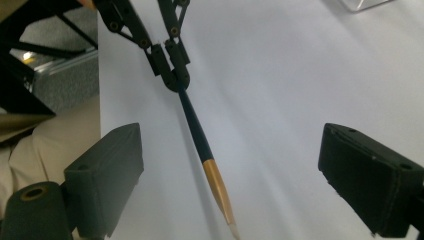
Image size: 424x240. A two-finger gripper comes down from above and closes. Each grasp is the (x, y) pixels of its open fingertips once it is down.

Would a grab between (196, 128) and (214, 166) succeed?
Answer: No

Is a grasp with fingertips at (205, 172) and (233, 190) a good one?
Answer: No

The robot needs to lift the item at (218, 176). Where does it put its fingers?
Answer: [[185, 156], [225, 137]]

